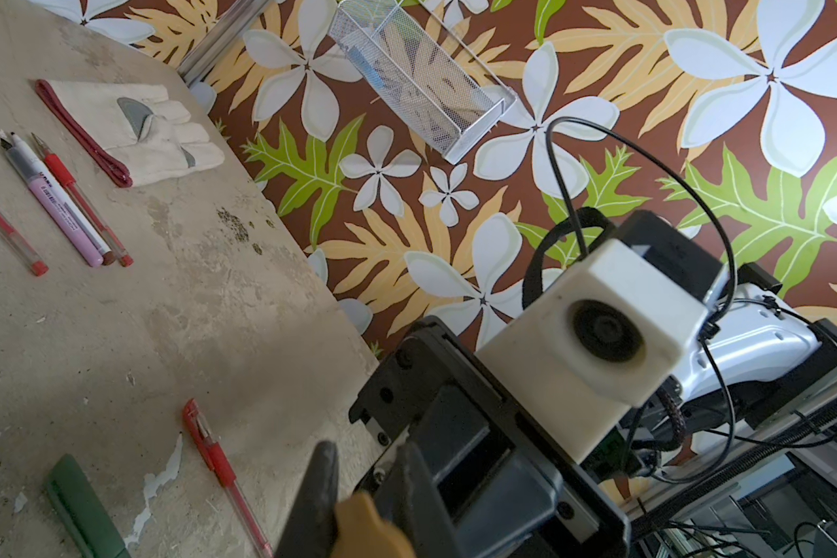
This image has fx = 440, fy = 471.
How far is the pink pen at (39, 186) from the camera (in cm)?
34.3
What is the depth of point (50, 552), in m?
0.221
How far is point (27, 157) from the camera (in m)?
0.359
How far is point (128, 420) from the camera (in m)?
0.299
